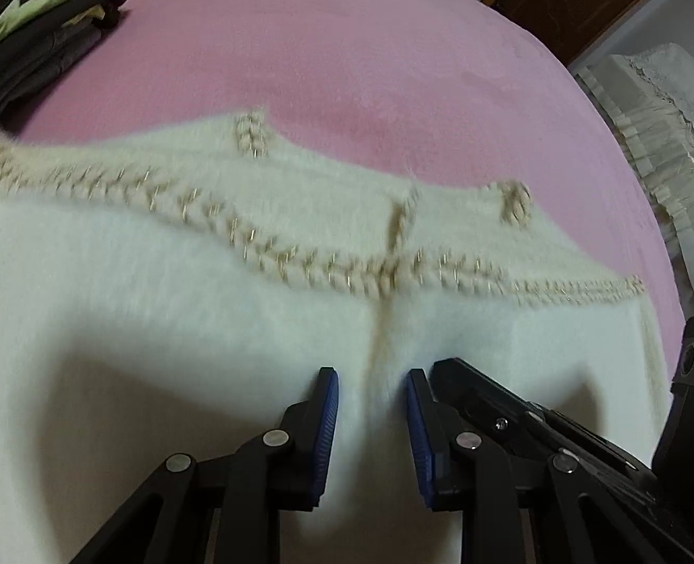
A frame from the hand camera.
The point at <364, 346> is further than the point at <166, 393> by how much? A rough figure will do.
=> 30 mm
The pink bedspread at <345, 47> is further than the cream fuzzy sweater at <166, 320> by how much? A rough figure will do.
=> 113 mm
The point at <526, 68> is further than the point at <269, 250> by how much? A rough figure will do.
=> 314 mm
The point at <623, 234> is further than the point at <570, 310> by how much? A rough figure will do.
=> 117 mm
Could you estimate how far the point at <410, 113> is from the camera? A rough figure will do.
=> 206 mm
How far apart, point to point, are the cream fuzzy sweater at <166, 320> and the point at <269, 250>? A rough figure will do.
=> 50 mm
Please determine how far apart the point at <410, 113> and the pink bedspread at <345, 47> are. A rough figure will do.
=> 93 mm
